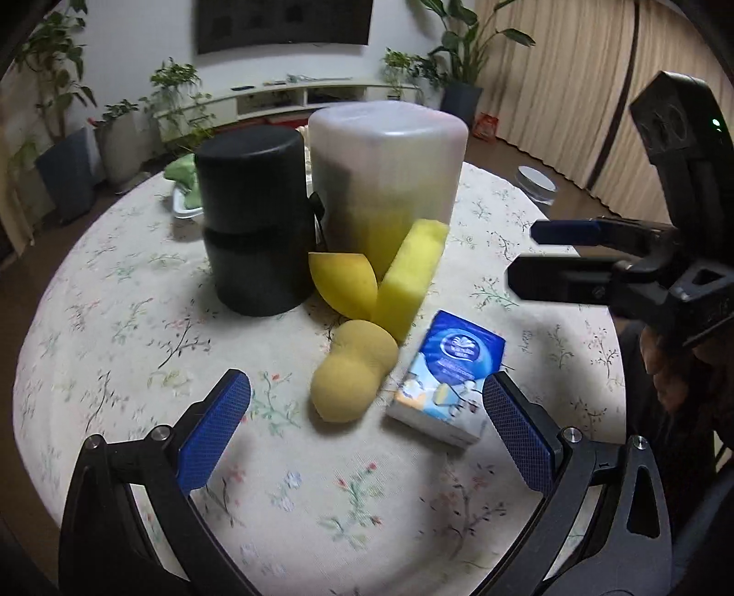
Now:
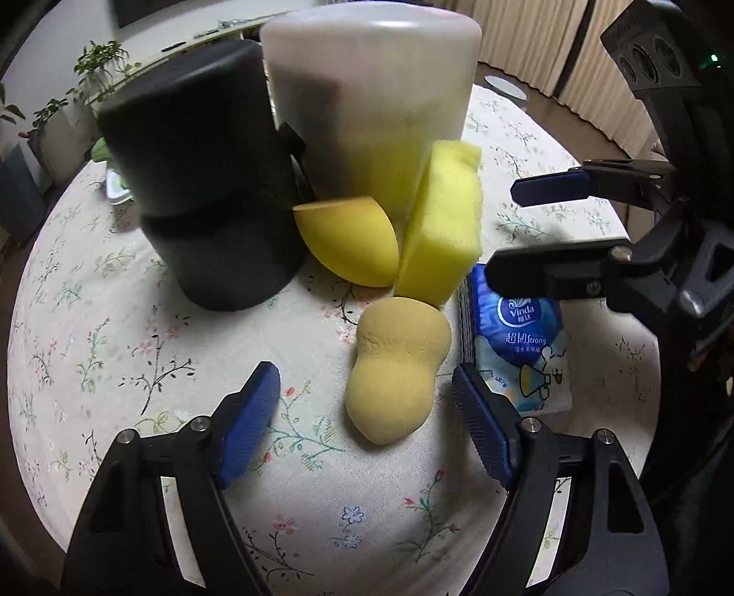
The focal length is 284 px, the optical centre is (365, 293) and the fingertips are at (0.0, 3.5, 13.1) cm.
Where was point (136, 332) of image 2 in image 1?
[172, 313]
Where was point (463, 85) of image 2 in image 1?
[449, 178]
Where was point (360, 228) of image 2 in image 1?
[351, 274]
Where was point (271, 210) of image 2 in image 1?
[293, 251]
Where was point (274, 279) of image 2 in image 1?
[286, 301]
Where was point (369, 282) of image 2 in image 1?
[351, 315]
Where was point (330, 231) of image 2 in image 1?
[330, 273]
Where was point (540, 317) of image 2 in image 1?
[476, 360]
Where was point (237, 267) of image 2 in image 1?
[263, 283]
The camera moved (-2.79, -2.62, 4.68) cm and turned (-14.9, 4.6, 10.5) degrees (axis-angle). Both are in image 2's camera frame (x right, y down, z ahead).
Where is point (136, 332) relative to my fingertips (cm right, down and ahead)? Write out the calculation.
Same point in image 1: (172, 313)
Lens distortion: large, but it mostly cancels out here
Corrected for the turn = (172, 313) rotated by (14.9, -4.6, -10.5) degrees = (137, 277)
Shift in y = 277 - 332 = -55 px
Pixels from centre = 277 - 293 = -16 px
Depth = (focal length · move down - pixels from centre · move ahead) / shift = (284 · (-2.62) - (-16) · 4.68) / (-55) = (-744.08 - (-74.88)) / (-55) = -669.2 / (-55) = 12.2 cm
Right of the camera ≈ -13.1 cm
Down from the camera ≈ 2.2 cm
Offset = (right, down, depth) - fingertips = (-13.1, 2.2, 12.2) - (0.0, 3.5, 13.1) = (-13.1, -1.3, -0.9) cm
Would closing now pinch that exact spot? no
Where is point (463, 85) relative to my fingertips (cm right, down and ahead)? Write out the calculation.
Same point in image 1: (449, 178)
Lens distortion: too large to triangulate
Depth ≈ 11.5 cm
Right of the camera ≈ 5.2 cm
Down from the camera ≈ -11.1 cm
Offset = (right, down, depth) - fingertips = (5.2, -11.1, 11.5) - (0.0, 3.5, 13.1) = (5.2, -14.6, -1.6) cm
Would closing now pinch that exact spot? no
